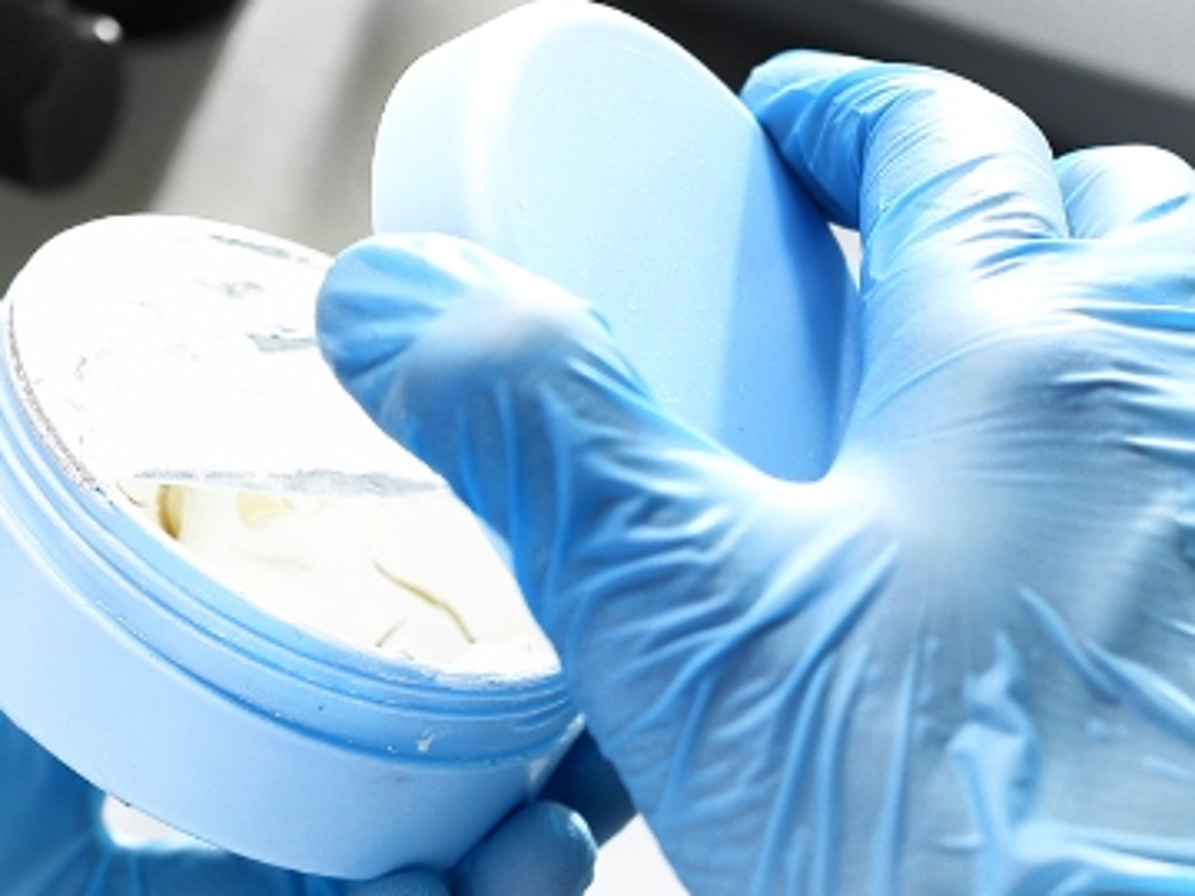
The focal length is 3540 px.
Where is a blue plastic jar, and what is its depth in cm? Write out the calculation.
Location: (184, 628)
Endpoints: (4, 306), (396, 861)
Apparent span = √((396 − 4)² + (861 − 306)²) = 679 px
Real span ≈ 8.6 cm
Depth = focal length × real span / apparent span = 3540 × 8.6 / 679 = 44.8 cm
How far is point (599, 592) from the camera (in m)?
0.424
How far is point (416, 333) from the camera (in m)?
0.411
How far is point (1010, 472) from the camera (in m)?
0.414
